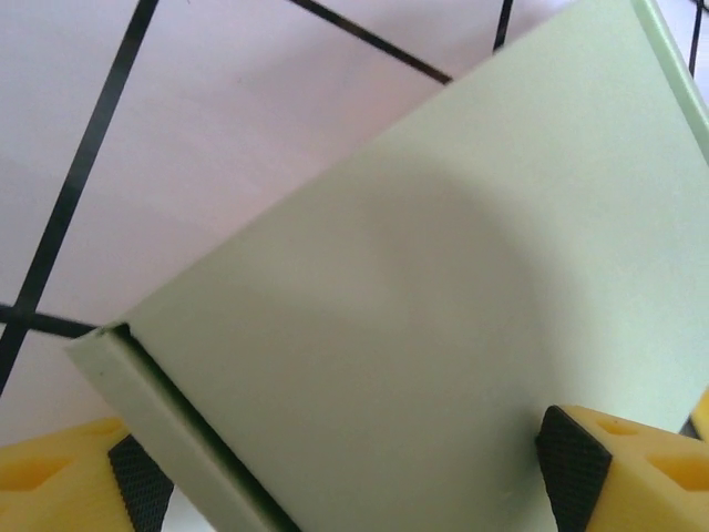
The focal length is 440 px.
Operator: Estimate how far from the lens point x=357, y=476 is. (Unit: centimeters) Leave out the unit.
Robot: 7.5
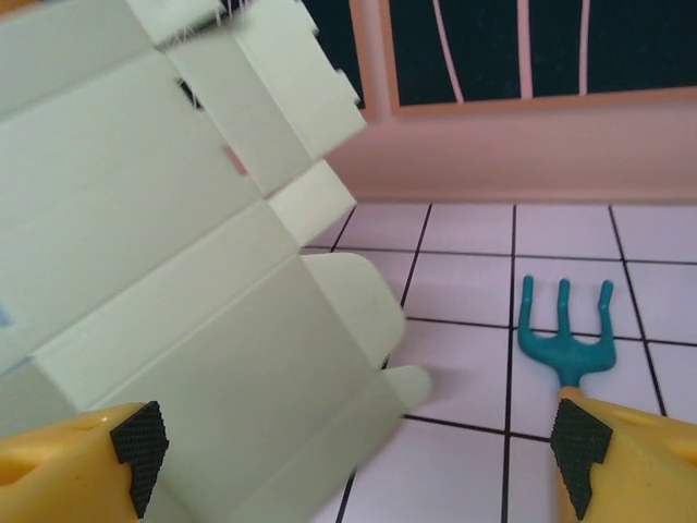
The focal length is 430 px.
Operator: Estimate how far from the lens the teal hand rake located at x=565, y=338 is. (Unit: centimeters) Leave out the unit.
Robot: 34.4
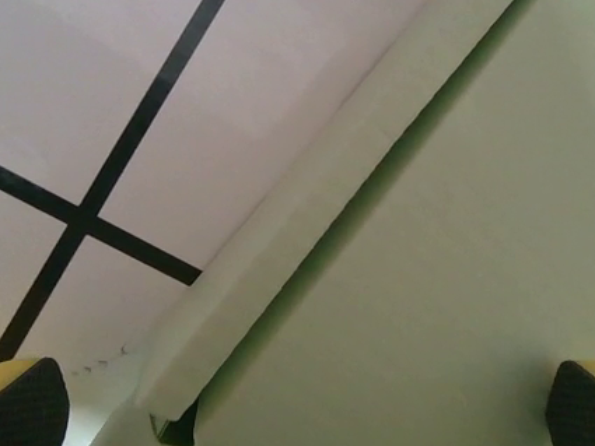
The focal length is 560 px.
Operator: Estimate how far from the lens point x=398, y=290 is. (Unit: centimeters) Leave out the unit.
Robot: 8.2
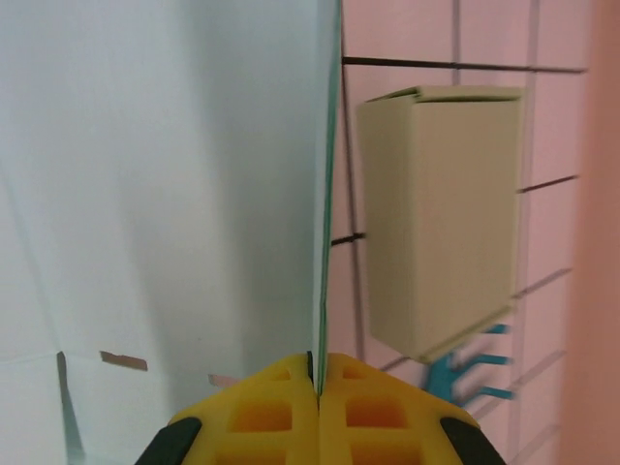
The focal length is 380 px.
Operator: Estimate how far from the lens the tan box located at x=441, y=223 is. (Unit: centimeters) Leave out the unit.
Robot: 21.2
